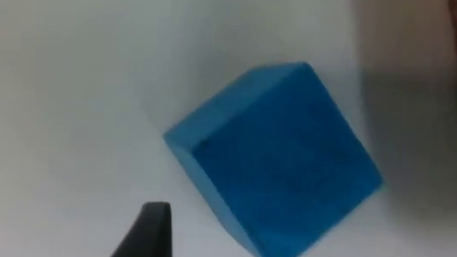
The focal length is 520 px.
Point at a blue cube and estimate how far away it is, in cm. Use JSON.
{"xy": [278, 161], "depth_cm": 16.7}
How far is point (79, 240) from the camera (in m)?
0.200
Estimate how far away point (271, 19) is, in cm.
22.0
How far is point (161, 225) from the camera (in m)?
0.102
